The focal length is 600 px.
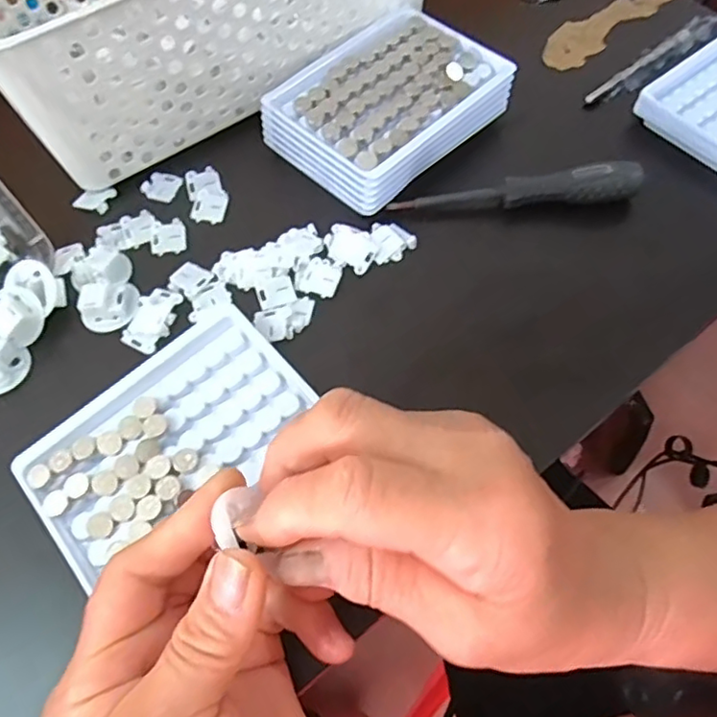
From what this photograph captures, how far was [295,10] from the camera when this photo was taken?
1.189ft

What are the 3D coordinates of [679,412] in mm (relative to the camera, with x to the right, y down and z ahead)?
(615, 103, 1160)

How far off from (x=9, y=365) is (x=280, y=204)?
17.5 centimetres

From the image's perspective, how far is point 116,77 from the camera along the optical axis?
1.061 feet

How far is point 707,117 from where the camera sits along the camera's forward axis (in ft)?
1.21

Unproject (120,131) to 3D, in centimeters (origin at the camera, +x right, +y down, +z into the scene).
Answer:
(-13.9, -13.3, 35.1)

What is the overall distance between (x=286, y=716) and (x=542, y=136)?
36.1 centimetres

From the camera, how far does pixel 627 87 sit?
40.4cm

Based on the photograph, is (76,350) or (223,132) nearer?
(76,350)

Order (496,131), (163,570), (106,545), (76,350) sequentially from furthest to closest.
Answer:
(496,131) > (76,350) > (106,545) > (163,570)

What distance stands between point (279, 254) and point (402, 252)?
71mm

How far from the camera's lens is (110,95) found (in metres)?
0.33

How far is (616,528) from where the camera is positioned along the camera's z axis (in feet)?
0.75

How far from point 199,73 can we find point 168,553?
27.5cm

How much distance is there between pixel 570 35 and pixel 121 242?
1.139 feet

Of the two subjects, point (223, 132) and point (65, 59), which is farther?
point (223, 132)

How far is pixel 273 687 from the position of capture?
220mm

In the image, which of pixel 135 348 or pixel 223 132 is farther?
pixel 223 132

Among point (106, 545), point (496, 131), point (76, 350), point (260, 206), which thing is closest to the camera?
point (106, 545)

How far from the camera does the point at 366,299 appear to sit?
34.1 centimetres

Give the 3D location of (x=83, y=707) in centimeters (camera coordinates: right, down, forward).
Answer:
(-8.3, 10.6, 18.4)

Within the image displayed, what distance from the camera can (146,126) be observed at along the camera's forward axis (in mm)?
359

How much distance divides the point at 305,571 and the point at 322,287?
0.18 meters
